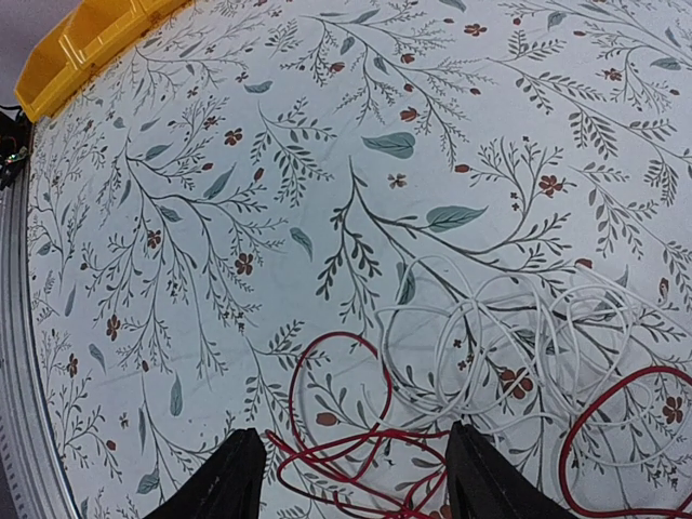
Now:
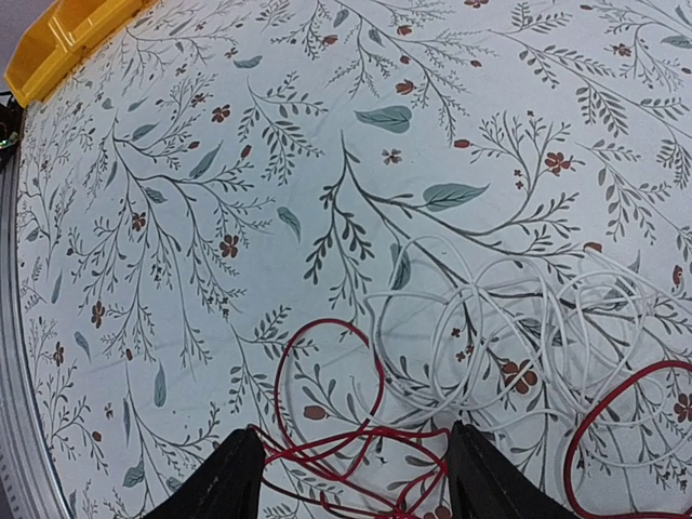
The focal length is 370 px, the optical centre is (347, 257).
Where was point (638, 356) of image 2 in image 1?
[627, 362]
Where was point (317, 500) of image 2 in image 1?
[330, 499]
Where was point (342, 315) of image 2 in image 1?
[352, 328]
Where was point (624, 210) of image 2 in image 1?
[613, 228]
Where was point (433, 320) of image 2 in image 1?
[436, 332]
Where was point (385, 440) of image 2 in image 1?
[393, 443]
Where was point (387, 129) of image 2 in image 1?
[393, 154]
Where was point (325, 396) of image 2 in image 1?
[337, 403]
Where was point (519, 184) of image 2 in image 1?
[515, 206]
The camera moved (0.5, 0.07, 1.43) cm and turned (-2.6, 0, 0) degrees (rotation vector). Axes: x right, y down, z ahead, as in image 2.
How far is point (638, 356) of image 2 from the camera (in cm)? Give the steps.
In image 1: (627, 362)
Lens distortion: too large to triangulate
Estimated depth ≈ 12.6 cm
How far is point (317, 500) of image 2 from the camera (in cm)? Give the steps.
In image 1: (330, 499)
Lens distortion: too large to triangulate
Estimated depth ≈ 14.8 cm
